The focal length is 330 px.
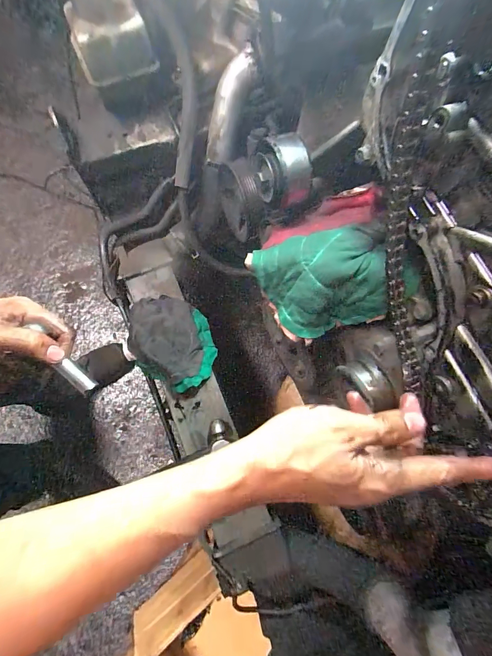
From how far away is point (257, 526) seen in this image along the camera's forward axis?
522 millimetres

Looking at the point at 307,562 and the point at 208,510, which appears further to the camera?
the point at 307,562

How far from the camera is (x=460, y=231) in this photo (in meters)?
0.241

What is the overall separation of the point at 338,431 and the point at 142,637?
0.805m

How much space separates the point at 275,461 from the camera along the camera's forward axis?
0.214 metres

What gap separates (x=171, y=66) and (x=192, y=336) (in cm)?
53.9

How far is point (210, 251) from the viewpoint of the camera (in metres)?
0.692

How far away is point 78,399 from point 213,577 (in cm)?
59.2

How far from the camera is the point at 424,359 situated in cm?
29.9

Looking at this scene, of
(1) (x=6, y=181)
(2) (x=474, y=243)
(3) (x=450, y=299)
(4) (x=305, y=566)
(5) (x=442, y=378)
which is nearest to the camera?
(2) (x=474, y=243)

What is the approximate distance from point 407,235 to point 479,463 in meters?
0.171

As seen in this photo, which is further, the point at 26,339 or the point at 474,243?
the point at 26,339

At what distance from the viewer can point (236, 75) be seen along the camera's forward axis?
0.516m

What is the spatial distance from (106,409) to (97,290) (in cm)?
38.3

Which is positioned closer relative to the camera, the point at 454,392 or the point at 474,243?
the point at 474,243

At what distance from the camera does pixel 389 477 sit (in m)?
0.212

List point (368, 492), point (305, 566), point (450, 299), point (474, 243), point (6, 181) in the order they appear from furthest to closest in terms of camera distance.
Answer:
point (6, 181) > point (305, 566) > point (450, 299) > point (474, 243) > point (368, 492)

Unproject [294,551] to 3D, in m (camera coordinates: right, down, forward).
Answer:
(0.072, 0.335, 0.495)

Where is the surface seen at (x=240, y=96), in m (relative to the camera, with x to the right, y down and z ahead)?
(-0.008, -0.371, 0.530)

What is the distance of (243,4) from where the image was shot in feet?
1.882

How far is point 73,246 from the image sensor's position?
113.8 cm

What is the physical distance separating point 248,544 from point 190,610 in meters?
0.322

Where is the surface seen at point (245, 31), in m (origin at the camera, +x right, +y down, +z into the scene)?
(0.000, -0.541, 0.604)
